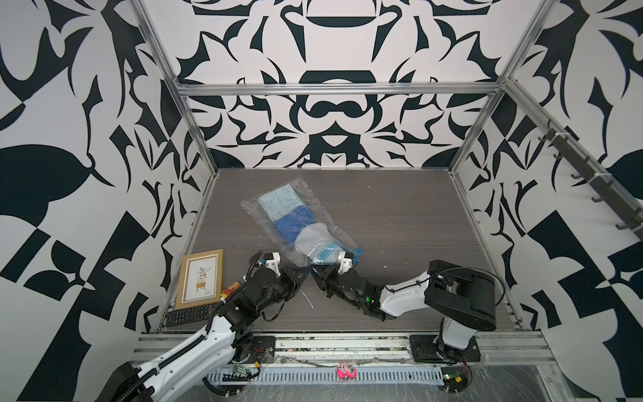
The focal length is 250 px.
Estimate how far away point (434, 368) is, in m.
0.732
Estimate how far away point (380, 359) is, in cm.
73.9
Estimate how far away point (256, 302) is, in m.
0.616
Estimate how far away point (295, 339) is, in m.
0.784
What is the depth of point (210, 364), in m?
0.574
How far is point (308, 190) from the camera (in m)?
1.127
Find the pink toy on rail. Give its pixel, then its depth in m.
(344, 370), 0.712 m
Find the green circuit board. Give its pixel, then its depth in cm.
(455, 380), 71.7 cm
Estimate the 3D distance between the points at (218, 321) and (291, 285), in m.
0.200
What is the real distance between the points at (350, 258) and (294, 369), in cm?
35.0
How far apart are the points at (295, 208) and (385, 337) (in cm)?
55.5
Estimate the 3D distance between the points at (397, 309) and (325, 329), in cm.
29.5
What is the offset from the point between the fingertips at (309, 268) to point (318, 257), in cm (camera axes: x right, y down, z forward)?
3.1, -3.3, 0.8
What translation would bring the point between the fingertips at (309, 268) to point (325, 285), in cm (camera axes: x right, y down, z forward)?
5.2, 2.5, -8.8
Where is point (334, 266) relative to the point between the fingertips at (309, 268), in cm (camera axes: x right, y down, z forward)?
7.7, -2.6, -7.3
